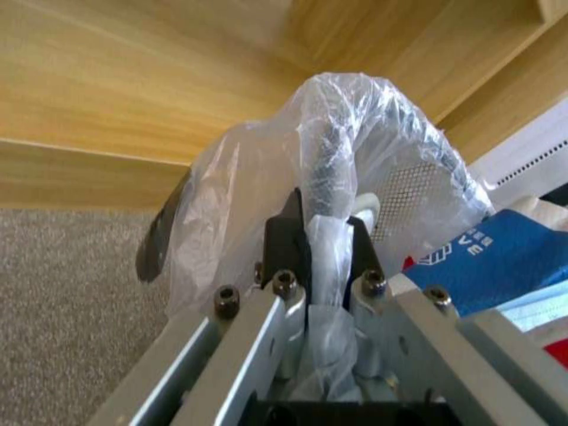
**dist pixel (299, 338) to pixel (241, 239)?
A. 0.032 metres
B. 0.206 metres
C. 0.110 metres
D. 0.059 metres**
D. 0.059 metres

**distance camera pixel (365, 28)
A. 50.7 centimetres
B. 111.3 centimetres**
A. 50.7 centimetres

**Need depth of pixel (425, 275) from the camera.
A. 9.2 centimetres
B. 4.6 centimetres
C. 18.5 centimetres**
C. 18.5 centimetres

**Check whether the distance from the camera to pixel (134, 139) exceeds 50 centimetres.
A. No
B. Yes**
A. No

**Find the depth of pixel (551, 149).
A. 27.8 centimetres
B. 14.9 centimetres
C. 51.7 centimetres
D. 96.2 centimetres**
D. 96.2 centimetres

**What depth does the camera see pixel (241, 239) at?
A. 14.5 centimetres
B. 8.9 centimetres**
A. 14.5 centimetres

